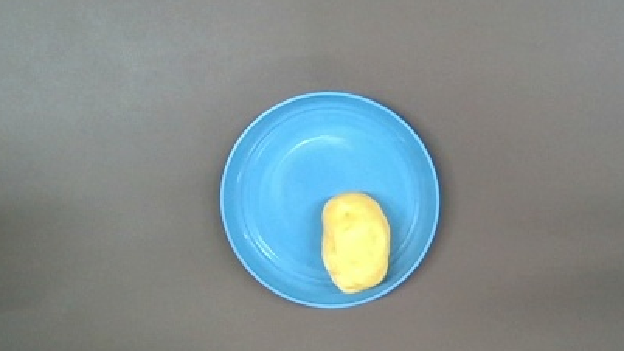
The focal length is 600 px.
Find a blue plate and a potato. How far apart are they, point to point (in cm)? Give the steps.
Blue plate: at (315, 146), depth: about 55.7 cm
Potato: at (354, 222), depth: about 52.6 cm
Difference across the image: about 7.8 cm
Depth difference = 55.7 - 52.6 = 3.1 cm
Distance = sqrt(difference across the image^2 + depth difference^2) = sqrt(7.8^2 + 3.1^2) = 8.4 cm
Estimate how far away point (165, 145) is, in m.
0.57
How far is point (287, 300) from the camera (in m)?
0.58
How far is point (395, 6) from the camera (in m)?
0.55
